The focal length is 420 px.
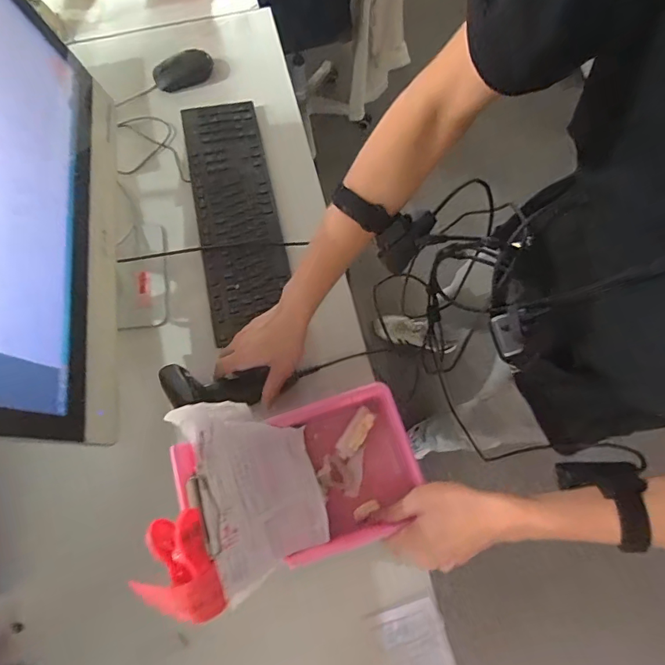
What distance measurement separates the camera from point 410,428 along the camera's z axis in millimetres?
1364

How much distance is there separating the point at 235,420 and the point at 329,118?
61.14 inches

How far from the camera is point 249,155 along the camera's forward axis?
720mm

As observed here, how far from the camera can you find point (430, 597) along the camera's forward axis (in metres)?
0.494

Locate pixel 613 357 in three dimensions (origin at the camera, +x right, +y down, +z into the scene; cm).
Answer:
(27.1, 2.5, 41.9)

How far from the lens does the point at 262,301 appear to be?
0.621 metres

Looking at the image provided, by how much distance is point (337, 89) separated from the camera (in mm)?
1789

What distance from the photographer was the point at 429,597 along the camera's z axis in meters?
0.494

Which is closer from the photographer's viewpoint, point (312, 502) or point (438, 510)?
point (438, 510)

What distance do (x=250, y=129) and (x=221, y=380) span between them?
45.4 centimetres

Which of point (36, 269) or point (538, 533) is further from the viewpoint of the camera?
point (36, 269)

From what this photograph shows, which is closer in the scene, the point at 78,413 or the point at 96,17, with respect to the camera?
the point at 78,413

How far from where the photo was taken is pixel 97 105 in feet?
2.059

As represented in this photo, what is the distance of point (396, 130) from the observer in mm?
400

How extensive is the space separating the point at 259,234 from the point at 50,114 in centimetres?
30.4

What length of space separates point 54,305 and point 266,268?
0.285 m

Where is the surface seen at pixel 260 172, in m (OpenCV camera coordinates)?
(-0.121, -0.266, 0.710)

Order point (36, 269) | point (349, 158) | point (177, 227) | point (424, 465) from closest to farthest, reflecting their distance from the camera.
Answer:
point (36, 269)
point (177, 227)
point (424, 465)
point (349, 158)

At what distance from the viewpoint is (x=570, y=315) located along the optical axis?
437 millimetres

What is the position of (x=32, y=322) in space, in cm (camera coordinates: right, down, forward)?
(-30.0, -0.9, 41.4)

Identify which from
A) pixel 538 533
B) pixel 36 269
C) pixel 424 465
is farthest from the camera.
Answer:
pixel 424 465

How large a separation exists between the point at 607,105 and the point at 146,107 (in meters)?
0.731

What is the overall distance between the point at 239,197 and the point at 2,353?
417mm
